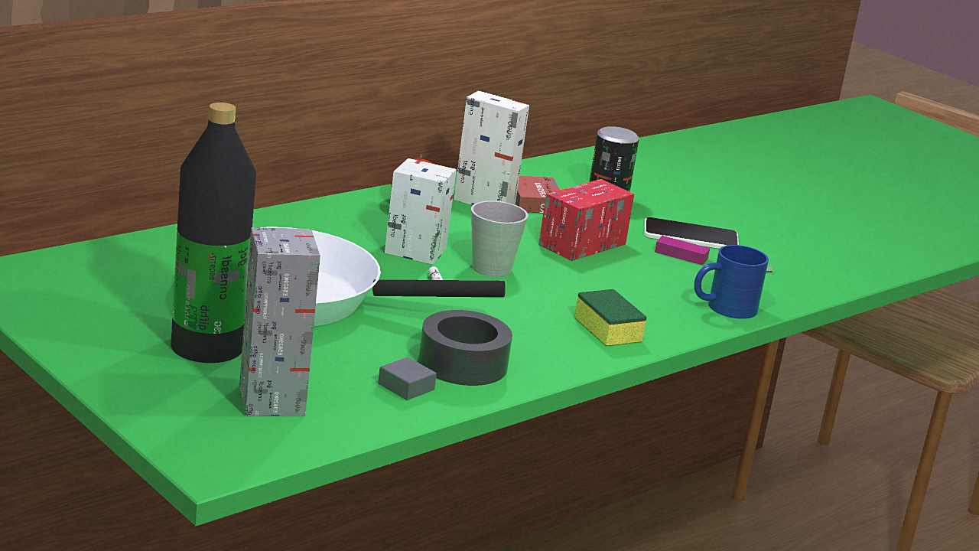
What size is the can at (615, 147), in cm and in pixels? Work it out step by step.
Physical size: about 8.7 cm
Edge pixels: (610, 182), (619, 127)
Size in pixels = sqrt((619 - 610)^2 + (182 - 127)^2) = 56 px
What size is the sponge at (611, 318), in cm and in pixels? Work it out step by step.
Physical size: about 10.4 cm
Edge pixels: (580, 292), (638, 341)
Size in pixels = sqrt((638 - 580)^2 + (341 - 292)^2) = 76 px
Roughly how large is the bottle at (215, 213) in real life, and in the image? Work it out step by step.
Physical size: about 31.7 cm
Edge pixels: (207, 362), (222, 102)
Size in pixels = sqrt((222 - 207)^2 + (362 - 102)^2) = 260 px
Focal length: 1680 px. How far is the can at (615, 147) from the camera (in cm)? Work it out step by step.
Depth = focal length * physical size / size in pixels = 1680 * 8.7 / 56 = 261.0 cm
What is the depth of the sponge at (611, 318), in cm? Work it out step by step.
Depth = focal length * physical size / size in pixels = 1680 * 10.4 / 76 = 229.9 cm
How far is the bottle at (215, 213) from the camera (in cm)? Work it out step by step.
Depth = focal length * physical size / size in pixels = 1680 * 31.7 / 260 = 204.8 cm
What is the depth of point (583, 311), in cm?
225.0
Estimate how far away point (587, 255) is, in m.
2.47
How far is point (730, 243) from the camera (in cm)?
256.8
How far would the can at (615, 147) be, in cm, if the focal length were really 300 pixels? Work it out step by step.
Depth = focal length * physical size / size in pixels = 300 * 8.7 / 56 = 46.6 cm
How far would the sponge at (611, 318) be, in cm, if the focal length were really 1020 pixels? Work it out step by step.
Depth = focal length * physical size / size in pixels = 1020 * 10.4 / 76 = 139.6 cm
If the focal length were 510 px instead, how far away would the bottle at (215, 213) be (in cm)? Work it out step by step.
Depth = focal length * physical size / size in pixels = 510 * 31.7 / 260 = 62.2 cm
